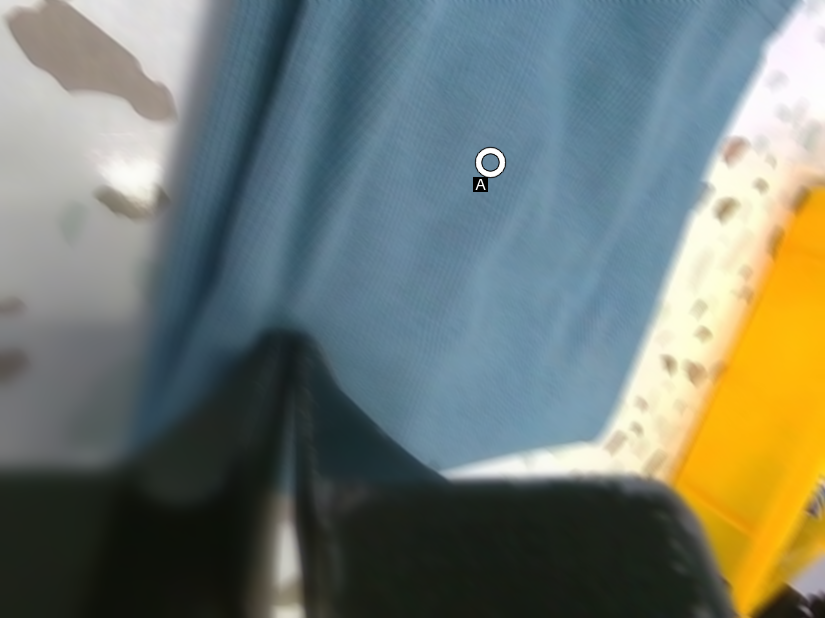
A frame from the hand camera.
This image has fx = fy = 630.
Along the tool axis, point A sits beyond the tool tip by 5 centimeters.
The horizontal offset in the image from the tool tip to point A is 5 centimeters to the right.
